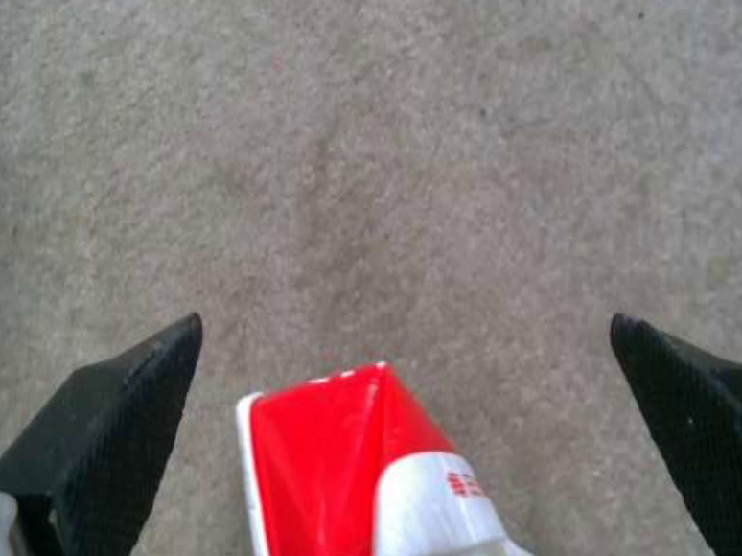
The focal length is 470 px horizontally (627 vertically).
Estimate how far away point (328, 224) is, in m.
0.22
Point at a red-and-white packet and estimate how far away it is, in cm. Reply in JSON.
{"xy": [330, 518], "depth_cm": 15.5}
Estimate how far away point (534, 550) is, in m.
0.18
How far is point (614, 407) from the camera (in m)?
0.20
